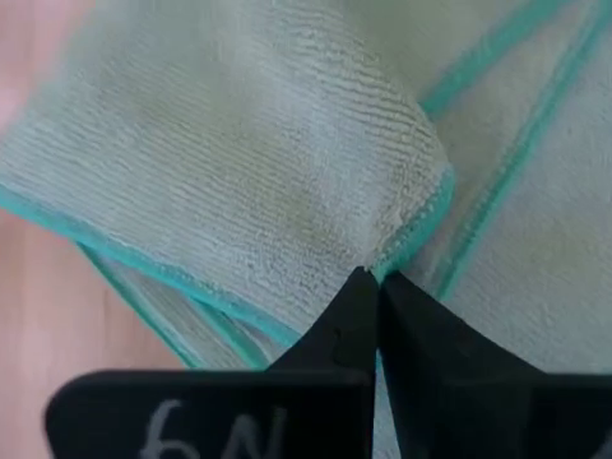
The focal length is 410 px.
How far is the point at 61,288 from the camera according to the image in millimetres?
157

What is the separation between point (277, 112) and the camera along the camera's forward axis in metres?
0.134

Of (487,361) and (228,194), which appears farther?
(228,194)

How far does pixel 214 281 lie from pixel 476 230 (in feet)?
0.268

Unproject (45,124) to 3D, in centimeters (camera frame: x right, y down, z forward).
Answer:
(-9.0, -3.7, 14.9)

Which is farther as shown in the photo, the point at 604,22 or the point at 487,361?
the point at 604,22

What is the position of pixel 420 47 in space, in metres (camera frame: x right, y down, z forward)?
(0.037, -0.059, 0.133)

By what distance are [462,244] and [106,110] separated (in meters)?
0.126

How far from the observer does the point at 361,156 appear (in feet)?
0.405

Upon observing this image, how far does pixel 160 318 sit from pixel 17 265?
0.066 meters

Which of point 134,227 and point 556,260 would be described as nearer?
point 556,260

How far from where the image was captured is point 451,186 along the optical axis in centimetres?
11.6

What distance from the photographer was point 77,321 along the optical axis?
0.154m

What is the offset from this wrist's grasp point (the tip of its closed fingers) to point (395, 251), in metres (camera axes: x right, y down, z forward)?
(0.008, -0.012, 0.007)

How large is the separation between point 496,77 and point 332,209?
0.222 feet

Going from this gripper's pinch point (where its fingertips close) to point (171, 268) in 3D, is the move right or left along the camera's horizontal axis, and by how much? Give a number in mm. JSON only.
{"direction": "left", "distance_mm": 60}

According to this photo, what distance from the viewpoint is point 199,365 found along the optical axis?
0.449ft

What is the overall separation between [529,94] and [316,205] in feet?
0.247

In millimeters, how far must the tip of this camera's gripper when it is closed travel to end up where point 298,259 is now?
28

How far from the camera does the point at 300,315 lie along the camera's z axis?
12.4 cm

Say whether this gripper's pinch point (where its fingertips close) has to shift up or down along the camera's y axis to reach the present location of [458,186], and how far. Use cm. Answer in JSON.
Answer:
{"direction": "up", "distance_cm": 3.2}

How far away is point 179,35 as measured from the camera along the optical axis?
144 mm

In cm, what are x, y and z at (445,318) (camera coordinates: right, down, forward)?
(2.6, 1.7, 7.6)

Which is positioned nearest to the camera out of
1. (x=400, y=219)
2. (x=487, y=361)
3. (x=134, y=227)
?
(x=487, y=361)

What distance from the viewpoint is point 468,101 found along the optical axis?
5.03 inches

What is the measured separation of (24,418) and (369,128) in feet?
0.518

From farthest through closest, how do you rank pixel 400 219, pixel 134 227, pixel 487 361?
pixel 134 227 → pixel 400 219 → pixel 487 361
